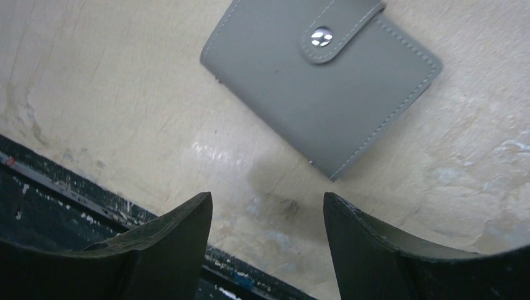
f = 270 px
How far must the arm move sideways so the gripper is aligned with the holder at <322, 81>? Measure in cm.
=> 3 cm to the right
tcp to the dark table rail at <56, 207> along the approach axis, how far
Measure in cm.
=> 5 cm
How far should the end effector advance along its axis to be level with the holder at <322, 81>? Measure in cm.
=> 4 cm
In this picture, the dark table rail at <56, 207> is left of the gripper or right?
=> left
